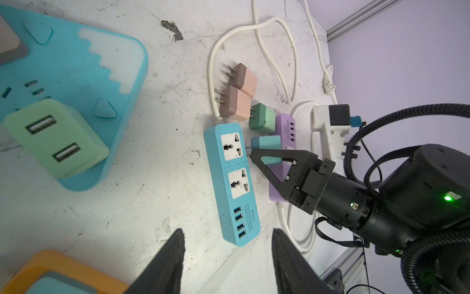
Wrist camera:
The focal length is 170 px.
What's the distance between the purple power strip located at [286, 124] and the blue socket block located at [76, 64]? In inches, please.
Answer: 12.0
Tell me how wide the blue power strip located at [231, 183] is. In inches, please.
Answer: 2.2
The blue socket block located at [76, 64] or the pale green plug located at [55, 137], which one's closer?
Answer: pale green plug
